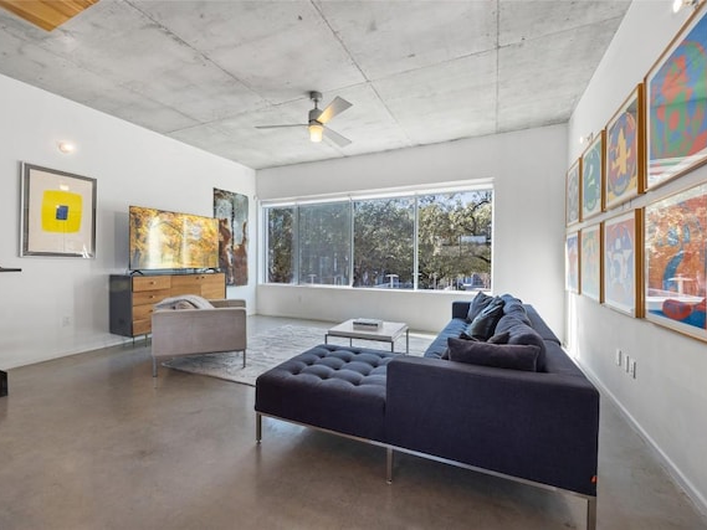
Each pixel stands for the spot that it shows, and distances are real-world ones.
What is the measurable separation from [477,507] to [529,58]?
3590 millimetres

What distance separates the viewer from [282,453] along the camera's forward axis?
2003 millimetres

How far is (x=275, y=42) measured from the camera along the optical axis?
2828 mm

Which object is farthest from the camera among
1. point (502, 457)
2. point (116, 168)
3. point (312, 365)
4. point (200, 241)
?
point (200, 241)

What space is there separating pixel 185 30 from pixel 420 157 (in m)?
3.71

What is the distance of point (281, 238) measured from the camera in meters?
6.86

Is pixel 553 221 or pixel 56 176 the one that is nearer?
pixel 56 176

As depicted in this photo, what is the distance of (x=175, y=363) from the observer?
367cm

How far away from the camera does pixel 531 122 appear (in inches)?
181

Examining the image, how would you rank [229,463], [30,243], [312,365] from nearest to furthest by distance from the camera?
[229,463] < [312,365] < [30,243]

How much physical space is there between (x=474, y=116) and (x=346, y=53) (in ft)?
6.95

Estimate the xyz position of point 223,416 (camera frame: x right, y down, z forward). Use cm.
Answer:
(-98, 113, 245)

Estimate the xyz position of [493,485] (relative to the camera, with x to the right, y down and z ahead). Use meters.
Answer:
(0.72, 1.15, 1.77)

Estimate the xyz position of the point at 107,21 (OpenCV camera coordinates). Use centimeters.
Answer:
(-193, -191, 255)

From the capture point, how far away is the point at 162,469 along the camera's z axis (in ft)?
5.97

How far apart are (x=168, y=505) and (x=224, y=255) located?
4.92 meters

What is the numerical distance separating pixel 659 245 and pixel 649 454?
4.14ft

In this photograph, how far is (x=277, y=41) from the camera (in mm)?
2811

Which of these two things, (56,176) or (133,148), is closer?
(56,176)

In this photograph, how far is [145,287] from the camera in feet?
13.6

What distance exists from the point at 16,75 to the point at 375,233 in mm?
4852

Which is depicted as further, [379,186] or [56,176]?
[379,186]

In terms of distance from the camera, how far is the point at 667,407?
1.95 meters
